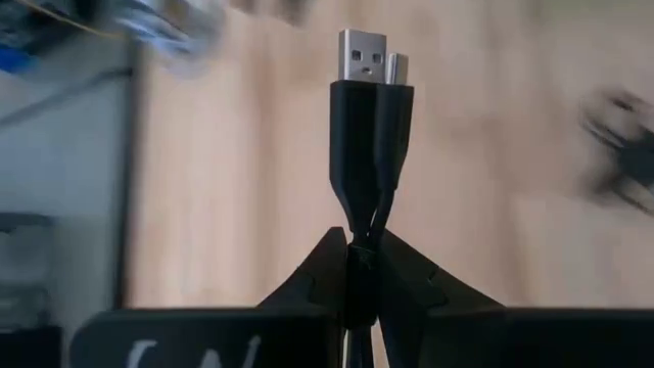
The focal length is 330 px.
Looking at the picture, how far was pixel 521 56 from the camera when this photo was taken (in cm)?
29.6

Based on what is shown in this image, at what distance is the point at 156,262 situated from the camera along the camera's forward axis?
469 mm

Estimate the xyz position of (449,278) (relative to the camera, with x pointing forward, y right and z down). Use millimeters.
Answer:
(70, 26, 20)

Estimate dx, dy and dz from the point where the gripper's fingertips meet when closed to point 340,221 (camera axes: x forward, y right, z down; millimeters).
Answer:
(241, 2, 17)

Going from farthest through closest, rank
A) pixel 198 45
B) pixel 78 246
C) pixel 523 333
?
pixel 78 246
pixel 198 45
pixel 523 333

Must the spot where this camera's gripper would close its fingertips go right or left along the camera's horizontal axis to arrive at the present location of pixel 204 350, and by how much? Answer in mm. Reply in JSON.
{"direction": "left", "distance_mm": 24}

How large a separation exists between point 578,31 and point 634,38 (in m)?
0.038

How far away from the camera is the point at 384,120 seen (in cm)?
8.7

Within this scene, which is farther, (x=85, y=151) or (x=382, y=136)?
(x=85, y=151)

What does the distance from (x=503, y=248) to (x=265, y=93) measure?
1.061ft

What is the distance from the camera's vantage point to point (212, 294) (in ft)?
1.359

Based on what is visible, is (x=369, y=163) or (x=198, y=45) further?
(x=198, y=45)

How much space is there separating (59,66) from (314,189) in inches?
124.82

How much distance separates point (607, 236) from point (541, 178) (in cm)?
6.2

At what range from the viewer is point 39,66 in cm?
270.6

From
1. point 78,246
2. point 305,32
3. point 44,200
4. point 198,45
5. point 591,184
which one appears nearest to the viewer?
point 591,184

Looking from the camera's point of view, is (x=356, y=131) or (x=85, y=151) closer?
(x=356, y=131)

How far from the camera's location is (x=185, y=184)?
467mm

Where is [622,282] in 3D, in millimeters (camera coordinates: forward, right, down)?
(242, 217, 71)

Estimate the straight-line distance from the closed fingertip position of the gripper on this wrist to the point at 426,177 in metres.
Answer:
0.227

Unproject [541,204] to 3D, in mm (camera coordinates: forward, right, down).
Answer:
(273, 175, 15)

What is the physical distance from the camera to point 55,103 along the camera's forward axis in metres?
2.502

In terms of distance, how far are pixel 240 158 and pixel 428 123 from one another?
0.237m

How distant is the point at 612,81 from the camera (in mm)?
264

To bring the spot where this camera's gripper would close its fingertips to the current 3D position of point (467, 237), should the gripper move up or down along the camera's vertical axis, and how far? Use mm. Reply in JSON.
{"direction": "down", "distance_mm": 26}

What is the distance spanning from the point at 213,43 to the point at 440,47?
33.2 centimetres

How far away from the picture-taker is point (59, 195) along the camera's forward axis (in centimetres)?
226.9
